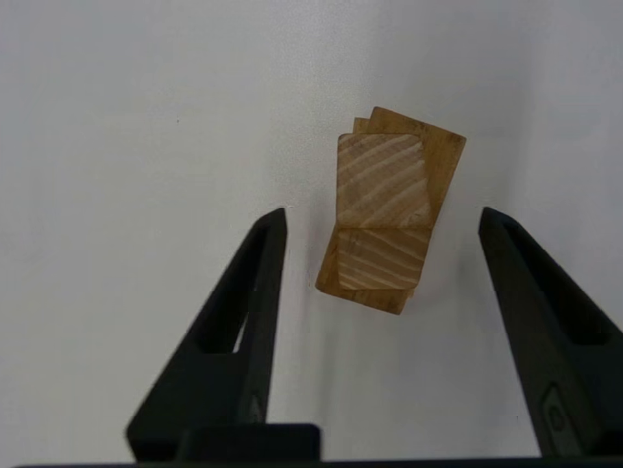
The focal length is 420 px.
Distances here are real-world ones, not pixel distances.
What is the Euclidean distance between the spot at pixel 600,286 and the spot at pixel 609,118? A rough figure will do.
7 cm
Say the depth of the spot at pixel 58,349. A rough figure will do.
19 cm
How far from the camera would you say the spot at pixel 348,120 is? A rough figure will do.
16 cm
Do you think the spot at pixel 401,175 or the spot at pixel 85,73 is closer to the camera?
the spot at pixel 401,175
